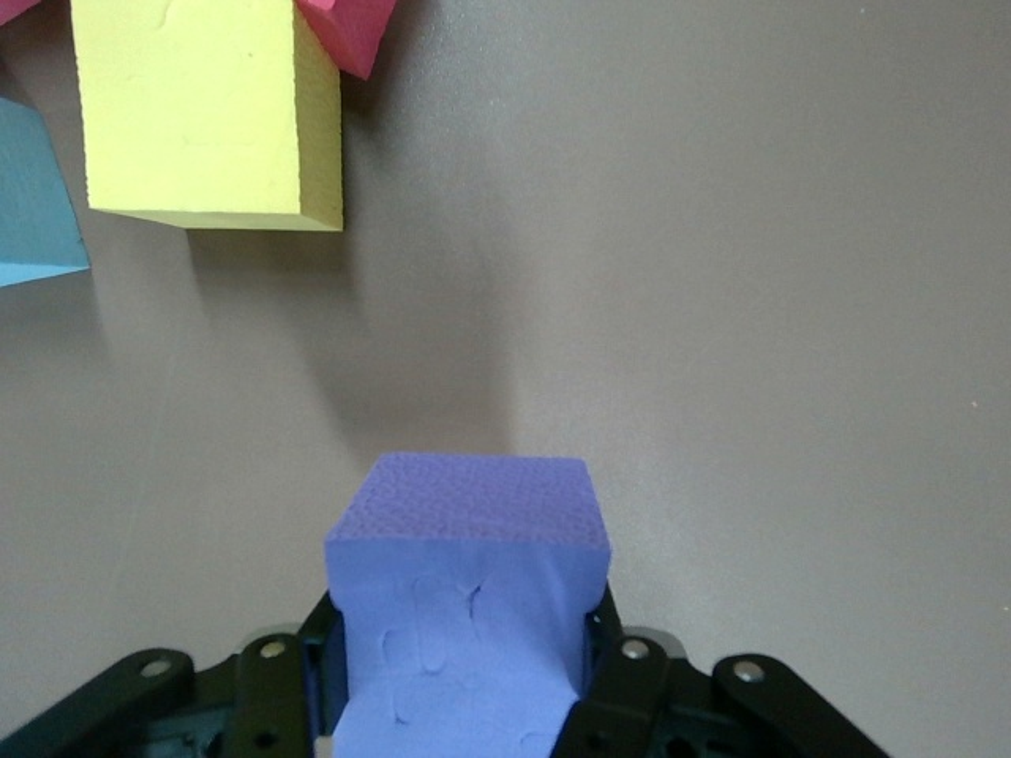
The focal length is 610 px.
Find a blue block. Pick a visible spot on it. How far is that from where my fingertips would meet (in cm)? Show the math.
Where the fingertips would meet: pixel (472, 617), depth ≈ 16.4 cm
Blue block: pixel (32, 204), depth ≈ 21.6 cm
Ahead = object depth - fingertip depth = 21.6 - 16.4 = 5.2 cm
Right of the fingertips ≈ -16.0 cm
Down from the fingertips ≈ -12.7 cm
Distance = √(ahead² + right² + down²) = √(5.2² + (-16.0)² + (-12.7)²) = 21.1 cm
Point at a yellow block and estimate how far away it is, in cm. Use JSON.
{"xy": [207, 109], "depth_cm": 17.7}
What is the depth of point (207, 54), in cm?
17.5
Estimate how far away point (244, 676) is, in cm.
10.6
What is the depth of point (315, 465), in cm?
25.7
